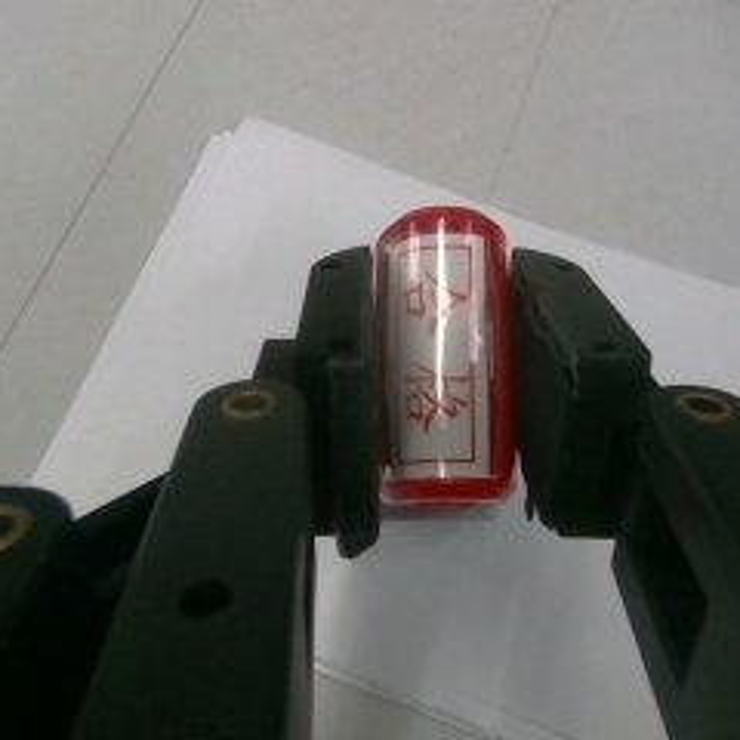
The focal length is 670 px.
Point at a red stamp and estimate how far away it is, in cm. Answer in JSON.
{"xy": [445, 362], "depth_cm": 10.2}
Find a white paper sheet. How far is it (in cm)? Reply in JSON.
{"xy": [695, 356], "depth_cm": 15.6}
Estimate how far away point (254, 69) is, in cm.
17.3
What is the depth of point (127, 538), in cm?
7.5
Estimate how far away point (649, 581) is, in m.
0.077
